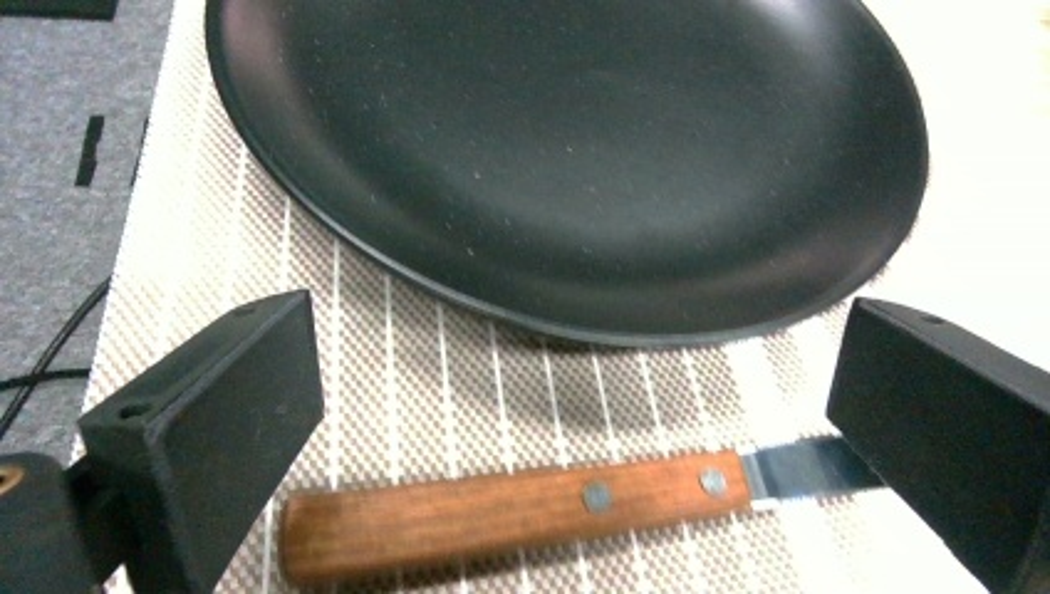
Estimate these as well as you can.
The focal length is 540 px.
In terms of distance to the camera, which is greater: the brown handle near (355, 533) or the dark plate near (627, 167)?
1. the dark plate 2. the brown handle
1
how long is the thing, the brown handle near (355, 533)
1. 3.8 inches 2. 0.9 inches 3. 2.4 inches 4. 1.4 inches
1
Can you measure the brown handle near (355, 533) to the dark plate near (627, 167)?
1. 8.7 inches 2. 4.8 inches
2
